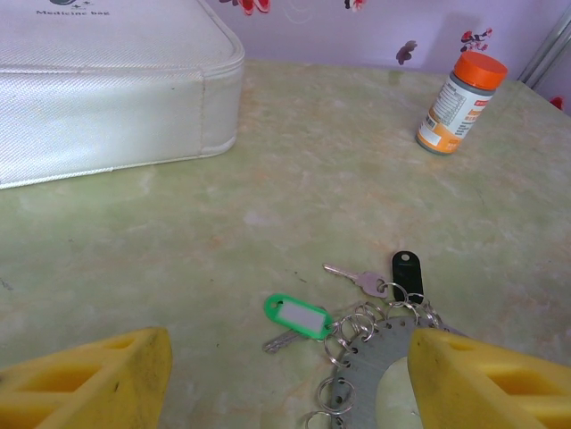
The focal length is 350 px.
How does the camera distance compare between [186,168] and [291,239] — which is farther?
[186,168]

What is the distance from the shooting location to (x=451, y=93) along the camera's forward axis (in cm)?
38.8

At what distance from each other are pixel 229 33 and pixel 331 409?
31.8 centimetres

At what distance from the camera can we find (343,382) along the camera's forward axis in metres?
0.22

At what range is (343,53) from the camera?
0.57 metres

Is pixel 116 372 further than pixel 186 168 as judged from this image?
No

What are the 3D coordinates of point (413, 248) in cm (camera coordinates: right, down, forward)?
(11.5, 3.0, 31.3)

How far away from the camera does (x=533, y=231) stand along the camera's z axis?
0.37m

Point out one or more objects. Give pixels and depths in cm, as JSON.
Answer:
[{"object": "black oval tag", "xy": [406, 267], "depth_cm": 28.8}, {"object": "green plastic tag", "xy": [299, 318], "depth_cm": 24.1}, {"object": "small silver key", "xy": [355, 277], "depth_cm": 27.6}]

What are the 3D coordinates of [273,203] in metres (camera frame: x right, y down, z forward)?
(-0.011, -0.010, 0.315)

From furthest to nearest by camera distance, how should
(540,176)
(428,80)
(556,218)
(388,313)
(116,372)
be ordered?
(428,80)
(540,176)
(556,218)
(388,313)
(116,372)

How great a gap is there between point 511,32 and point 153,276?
2.444ft

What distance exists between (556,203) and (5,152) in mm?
549

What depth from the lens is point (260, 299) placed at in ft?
0.81

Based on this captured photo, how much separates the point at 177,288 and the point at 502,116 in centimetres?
57.0

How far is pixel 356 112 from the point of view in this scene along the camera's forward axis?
46.4 centimetres

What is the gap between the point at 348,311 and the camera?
10.04 inches

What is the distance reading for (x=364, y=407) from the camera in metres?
0.21
